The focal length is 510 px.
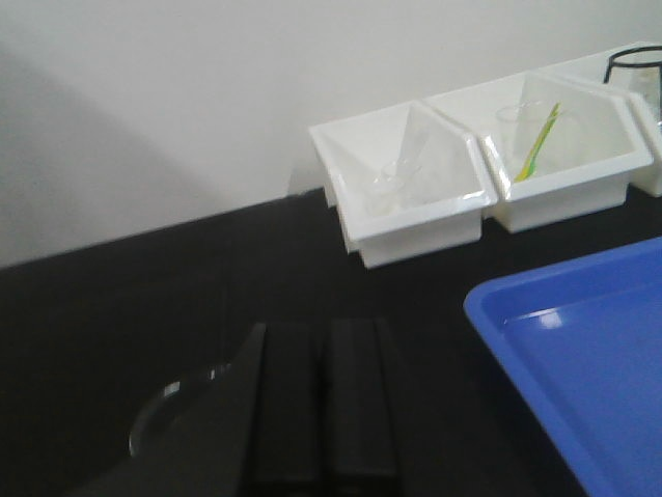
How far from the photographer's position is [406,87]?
2.417 feet

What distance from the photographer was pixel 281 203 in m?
0.769

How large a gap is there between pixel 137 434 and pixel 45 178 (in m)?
0.479

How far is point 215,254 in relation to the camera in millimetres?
666

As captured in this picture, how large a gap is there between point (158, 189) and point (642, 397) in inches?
25.35

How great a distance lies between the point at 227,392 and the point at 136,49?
2.256 ft

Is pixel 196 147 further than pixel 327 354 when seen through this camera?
Yes

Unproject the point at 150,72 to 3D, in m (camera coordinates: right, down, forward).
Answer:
(-0.242, -0.238, 0.679)

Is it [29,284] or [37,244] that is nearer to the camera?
[29,284]

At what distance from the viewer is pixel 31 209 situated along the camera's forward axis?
741mm

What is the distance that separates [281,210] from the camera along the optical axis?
0.745 meters

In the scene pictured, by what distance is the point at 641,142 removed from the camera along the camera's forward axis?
51.7 centimetres

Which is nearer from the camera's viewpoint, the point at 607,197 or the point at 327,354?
the point at 327,354

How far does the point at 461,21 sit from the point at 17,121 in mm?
625

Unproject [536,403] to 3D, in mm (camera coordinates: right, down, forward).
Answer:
(130, 97, 330)

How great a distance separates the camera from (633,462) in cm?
31.3

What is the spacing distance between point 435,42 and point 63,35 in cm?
49.6

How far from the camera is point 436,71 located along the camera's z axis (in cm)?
73.1

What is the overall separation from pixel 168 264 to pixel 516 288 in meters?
0.439

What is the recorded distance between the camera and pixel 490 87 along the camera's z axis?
0.687 meters

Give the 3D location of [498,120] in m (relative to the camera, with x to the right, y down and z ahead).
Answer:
(0.230, -0.175, 0.698)

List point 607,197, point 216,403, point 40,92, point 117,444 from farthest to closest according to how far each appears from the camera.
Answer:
point 40,92 > point 607,197 > point 117,444 > point 216,403

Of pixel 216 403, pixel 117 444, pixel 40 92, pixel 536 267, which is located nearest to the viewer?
pixel 216 403
